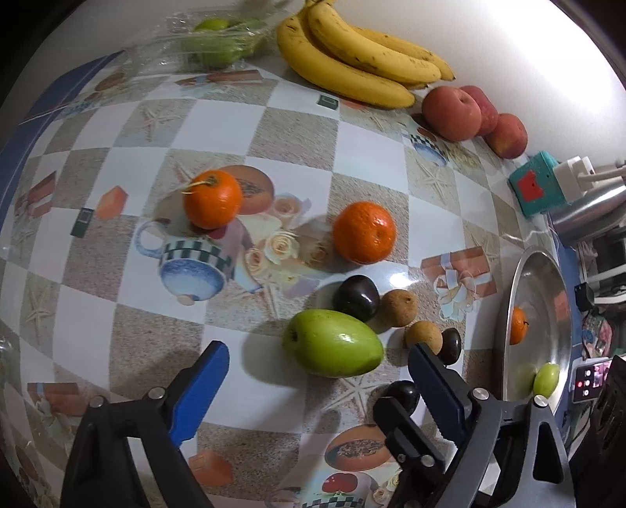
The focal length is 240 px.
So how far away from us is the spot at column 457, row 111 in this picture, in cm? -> Roughly 18.2 centimetres.
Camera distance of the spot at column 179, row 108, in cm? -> Roughly 15.3 centimetres from the viewpoint.
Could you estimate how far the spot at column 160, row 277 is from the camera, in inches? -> About 5.1 inches.
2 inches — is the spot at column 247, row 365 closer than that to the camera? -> No.
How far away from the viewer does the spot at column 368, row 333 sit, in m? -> About 0.124 metres from the camera.
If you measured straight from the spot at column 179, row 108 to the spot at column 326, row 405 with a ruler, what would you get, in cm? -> The distance is about 27.0 centimetres.
